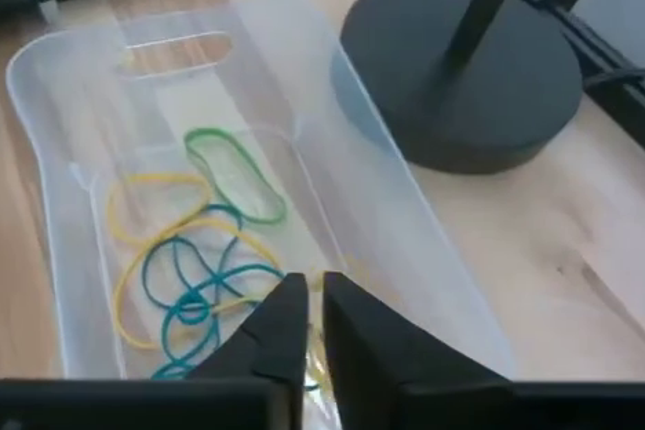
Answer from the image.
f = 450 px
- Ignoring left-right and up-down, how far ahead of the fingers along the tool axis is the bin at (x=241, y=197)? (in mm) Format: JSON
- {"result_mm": 141}
